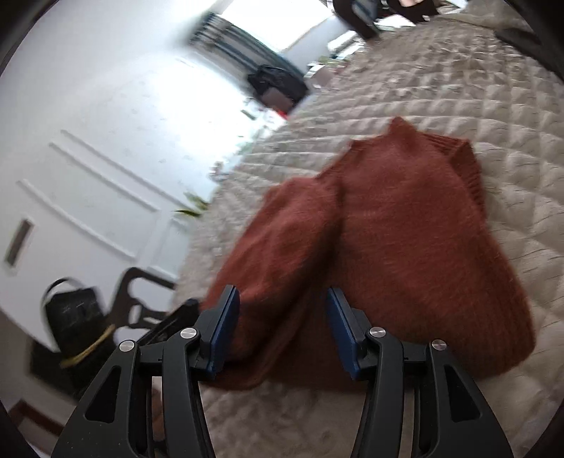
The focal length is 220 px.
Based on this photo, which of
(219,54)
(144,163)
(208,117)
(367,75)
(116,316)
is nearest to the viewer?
(367,75)

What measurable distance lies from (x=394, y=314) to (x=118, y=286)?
3.243ft

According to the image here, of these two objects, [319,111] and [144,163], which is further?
[144,163]

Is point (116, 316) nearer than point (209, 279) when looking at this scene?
No

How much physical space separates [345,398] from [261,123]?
2825 mm

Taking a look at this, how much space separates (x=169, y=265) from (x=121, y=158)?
1078 millimetres

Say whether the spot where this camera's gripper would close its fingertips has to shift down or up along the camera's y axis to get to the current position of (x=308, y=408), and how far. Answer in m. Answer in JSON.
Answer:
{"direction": "down", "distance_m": 0.079}

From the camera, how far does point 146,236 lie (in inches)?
57.63

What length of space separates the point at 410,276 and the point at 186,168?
2.19m

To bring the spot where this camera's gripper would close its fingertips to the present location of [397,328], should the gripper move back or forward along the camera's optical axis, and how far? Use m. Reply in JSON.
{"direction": "back", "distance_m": 0.043}

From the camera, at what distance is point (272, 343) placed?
12.5 cm

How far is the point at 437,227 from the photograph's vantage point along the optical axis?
0.09m

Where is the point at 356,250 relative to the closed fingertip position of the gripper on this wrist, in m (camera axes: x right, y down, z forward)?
(0.047, -0.027, 0.002)

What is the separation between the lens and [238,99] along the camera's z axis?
3.00m

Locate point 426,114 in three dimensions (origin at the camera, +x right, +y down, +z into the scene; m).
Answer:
(0.138, -0.114, 0.146)

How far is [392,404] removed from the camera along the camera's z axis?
0.134 feet

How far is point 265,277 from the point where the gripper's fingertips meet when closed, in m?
0.01

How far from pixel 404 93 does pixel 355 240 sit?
0.20 m

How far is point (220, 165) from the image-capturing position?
1.88m

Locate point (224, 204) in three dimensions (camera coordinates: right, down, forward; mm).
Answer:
(-133, -76, 506)

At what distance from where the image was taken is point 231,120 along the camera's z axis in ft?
8.76

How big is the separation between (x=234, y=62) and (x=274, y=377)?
460.2 centimetres

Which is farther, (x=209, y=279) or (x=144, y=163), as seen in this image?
(x=144, y=163)

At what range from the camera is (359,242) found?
133 millimetres

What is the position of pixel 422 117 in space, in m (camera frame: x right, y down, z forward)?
(0.134, -0.112, 0.149)

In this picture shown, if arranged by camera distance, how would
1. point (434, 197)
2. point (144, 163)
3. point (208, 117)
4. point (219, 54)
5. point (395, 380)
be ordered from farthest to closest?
point (219, 54), point (208, 117), point (144, 163), point (434, 197), point (395, 380)

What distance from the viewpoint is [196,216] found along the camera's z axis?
180.7 centimetres
